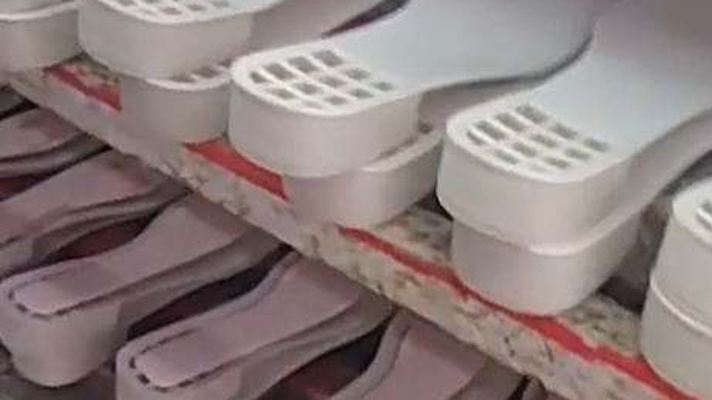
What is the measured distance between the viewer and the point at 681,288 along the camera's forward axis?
1.044ft

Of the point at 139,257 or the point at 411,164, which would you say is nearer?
the point at 411,164

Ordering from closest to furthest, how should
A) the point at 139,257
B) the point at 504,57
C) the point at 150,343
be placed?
the point at 504,57 → the point at 150,343 → the point at 139,257

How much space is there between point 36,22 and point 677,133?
27.0 centimetres

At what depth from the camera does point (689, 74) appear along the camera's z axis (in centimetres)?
42.6

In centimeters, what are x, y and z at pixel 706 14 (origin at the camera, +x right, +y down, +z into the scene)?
(16.6, -8.7, 48.1)

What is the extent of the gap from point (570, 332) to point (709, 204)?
6.5cm

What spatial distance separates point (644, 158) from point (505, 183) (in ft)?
0.221

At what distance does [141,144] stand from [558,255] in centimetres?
20.8

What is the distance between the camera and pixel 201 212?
2.458 ft

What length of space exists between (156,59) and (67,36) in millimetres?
73

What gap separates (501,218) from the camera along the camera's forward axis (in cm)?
33.5

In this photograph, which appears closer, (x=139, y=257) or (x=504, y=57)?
(x=504, y=57)

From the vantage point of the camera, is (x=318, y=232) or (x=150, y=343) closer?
(x=318, y=232)

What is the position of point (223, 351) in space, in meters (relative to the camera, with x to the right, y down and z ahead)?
(-0.075, 0.086, 0.615)

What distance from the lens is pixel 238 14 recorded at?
0.433 meters

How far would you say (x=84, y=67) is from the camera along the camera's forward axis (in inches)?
18.59

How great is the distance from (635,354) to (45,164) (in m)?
0.556

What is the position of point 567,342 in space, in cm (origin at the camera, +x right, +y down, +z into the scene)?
(7.3, 4.8, 35.8)

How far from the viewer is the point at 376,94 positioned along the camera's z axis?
0.377 metres

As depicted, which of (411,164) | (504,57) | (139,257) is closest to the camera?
(411,164)

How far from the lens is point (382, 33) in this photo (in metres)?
0.429

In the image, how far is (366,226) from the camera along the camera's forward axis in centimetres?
38.8
